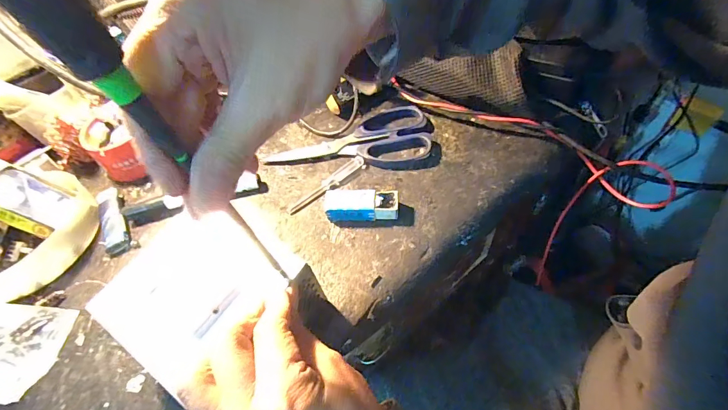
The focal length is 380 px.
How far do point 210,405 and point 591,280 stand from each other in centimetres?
71.7

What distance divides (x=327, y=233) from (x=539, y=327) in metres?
0.29

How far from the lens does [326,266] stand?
1.104 ft

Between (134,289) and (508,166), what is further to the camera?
(508,166)

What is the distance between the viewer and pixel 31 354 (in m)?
0.32

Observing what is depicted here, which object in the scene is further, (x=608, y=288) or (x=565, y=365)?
(x=608, y=288)

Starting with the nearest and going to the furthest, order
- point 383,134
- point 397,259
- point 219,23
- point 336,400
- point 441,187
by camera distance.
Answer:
1. point 219,23
2. point 336,400
3. point 397,259
4. point 441,187
5. point 383,134

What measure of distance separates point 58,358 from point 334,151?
0.30 m

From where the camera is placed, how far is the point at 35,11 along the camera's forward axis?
10.5 cm

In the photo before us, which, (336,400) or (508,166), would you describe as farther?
(508,166)

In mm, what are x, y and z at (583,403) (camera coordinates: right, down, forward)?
(234, 211, 402)

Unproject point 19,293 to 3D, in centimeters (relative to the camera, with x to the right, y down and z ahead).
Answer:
(-31.3, 8.0, 34.3)

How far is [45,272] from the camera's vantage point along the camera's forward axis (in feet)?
1.16

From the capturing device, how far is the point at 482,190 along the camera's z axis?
359mm

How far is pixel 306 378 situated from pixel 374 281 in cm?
14.9

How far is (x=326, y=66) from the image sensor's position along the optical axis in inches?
6.70

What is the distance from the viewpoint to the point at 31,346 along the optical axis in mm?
318

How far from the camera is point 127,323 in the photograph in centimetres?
24.3

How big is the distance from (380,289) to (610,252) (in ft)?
1.90

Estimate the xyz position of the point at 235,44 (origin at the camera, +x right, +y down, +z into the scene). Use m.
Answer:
(-0.051, -0.063, 0.148)

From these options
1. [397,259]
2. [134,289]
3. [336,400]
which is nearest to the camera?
[336,400]

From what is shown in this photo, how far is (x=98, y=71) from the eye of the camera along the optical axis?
12.0 centimetres

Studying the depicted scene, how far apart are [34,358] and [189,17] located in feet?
1.10
